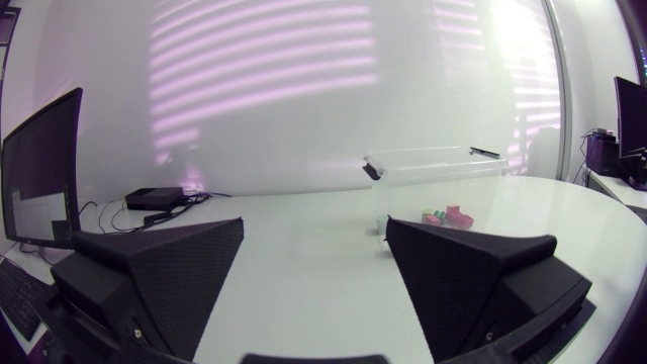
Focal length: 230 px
What is the depth value of point x=223, y=139? Measure in cm. Digits only.
Answer: 78.7
Could you estimate how far point x=152, y=217 is from the camera? Measure in cm. Digits only.
Answer: 59.5
Tell me the distance between the camera and point x=248, y=72. Measure in cm. Digits only.
Answer: 73.9
Estimate depth: point x=130, y=168. Measure in cm. Digits only.
Answer: 81.2
Distance of point x=384, y=138 from camera < 32 cm? (yes/no)
Answer: no
I want to know how far point x=235, y=111 is from point x=248, y=72. Measure in cm. Digits only.
Answer: 14.8
What's the distance from my viewpoint to point x=287, y=224? Measure in cm. Digits only.
Answer: 57.0
In the actual world, point x=130, y=168 is how far from point x=152, y=217? Measure in cm. Digits only.
Answer: 41.8
